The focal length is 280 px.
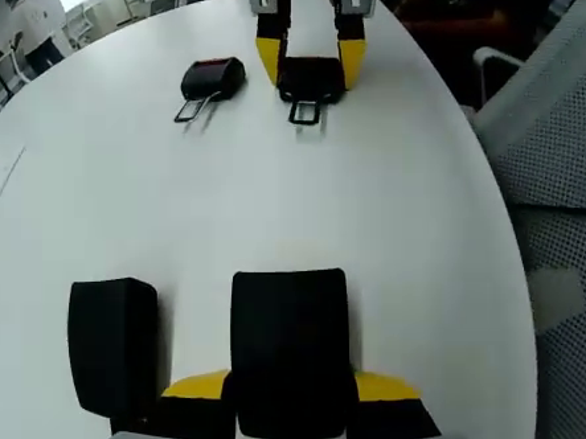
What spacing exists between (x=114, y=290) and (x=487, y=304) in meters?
0.194

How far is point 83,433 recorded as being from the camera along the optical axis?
96 mm

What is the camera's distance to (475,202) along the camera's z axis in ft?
0.503

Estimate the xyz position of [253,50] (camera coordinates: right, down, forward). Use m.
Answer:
(-0.042, -0.187, 0.269)

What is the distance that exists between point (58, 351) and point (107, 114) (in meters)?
0.240

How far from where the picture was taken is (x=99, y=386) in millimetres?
94

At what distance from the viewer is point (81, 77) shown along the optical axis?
33.8 centimetres

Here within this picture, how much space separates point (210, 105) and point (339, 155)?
12.2cm

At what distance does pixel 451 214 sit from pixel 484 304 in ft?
0.187

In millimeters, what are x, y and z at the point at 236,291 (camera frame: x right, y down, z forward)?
(-23, 29, 109)

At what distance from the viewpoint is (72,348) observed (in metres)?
0.101

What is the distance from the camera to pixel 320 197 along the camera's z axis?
0.534 feet

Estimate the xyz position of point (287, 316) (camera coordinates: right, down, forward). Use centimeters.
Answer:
(-0.2, 3.7, 10.2)

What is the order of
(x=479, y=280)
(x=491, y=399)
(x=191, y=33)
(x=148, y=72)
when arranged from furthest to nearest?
(x=191, y=33) → (x=148, y=72) → (x=479, y=280) → (x=491, y=399)

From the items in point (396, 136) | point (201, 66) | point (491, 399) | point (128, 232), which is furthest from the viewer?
point (201, 66)

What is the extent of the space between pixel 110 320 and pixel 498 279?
0.207 meters

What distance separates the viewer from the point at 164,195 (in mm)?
175

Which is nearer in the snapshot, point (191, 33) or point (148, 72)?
point (148, 72)

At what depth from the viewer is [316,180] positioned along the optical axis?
0.555 feet

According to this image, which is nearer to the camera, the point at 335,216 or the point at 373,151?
the point at 335,216

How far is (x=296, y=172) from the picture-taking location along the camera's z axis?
0.569 ft

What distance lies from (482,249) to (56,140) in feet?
1.399

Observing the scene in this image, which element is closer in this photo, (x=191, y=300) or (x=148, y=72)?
(x=191, y=300)
